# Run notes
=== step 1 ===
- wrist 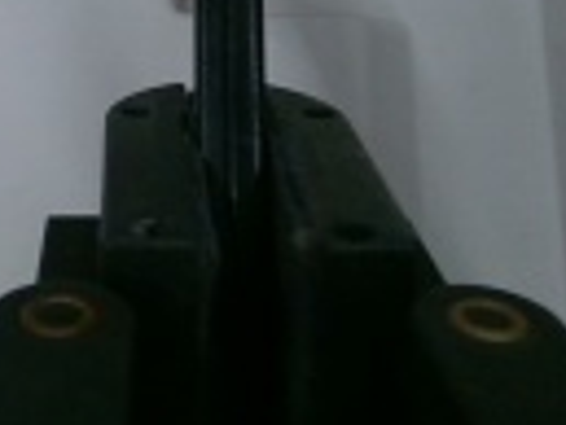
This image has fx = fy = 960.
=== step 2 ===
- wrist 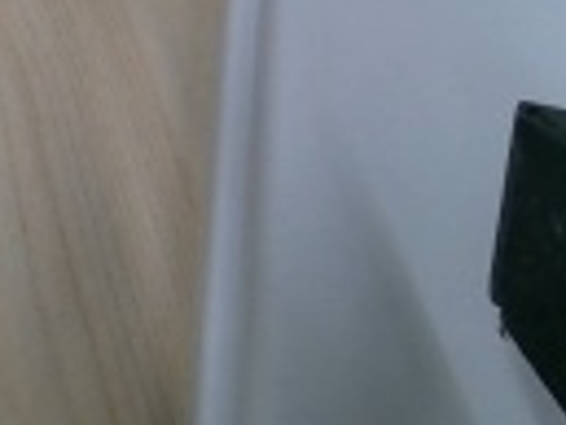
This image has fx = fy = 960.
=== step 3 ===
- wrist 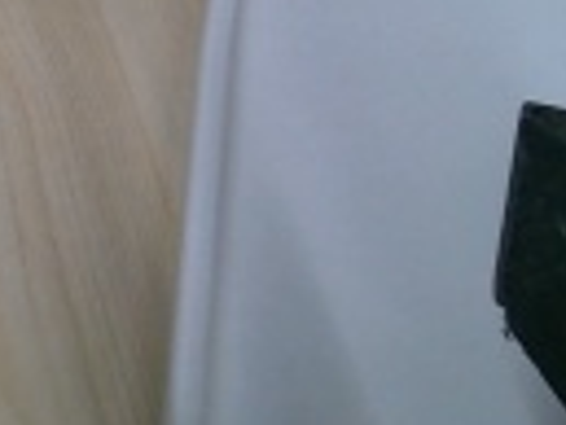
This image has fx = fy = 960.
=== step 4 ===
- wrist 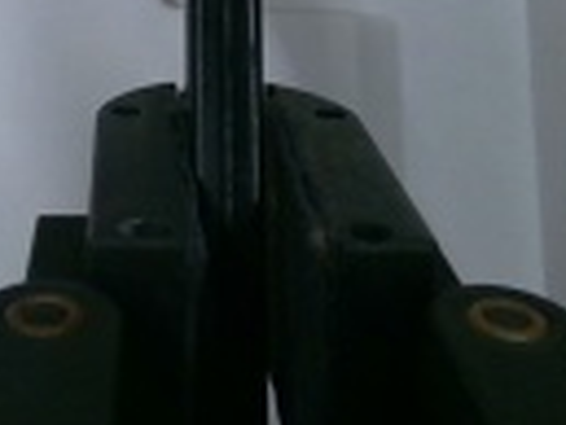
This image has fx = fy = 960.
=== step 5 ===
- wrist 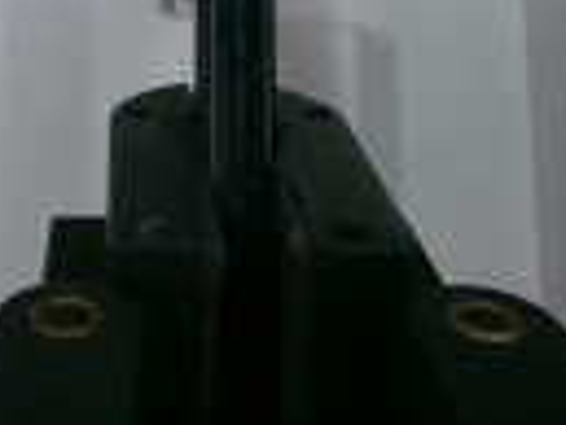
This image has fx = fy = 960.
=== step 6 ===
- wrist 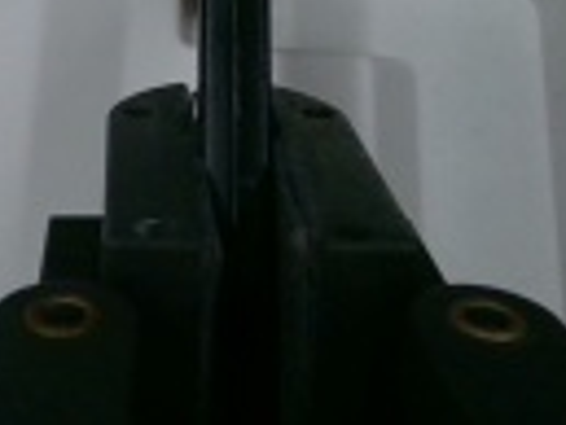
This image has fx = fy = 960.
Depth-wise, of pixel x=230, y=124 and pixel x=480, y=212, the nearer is pixel x=230, y=124.
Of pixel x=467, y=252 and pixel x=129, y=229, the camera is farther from pixel x=467, y=252.
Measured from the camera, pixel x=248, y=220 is 9.2 centimetres away.
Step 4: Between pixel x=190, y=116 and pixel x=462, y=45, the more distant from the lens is pixel x=462, y=45.
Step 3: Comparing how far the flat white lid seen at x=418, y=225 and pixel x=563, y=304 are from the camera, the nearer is pixel x=563, y=304.
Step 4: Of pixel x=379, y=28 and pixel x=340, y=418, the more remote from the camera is pixel x=379, y=28.
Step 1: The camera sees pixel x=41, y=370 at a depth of 6.6 centimetres.
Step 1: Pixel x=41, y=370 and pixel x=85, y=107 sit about 7.5 centimetres from each other.
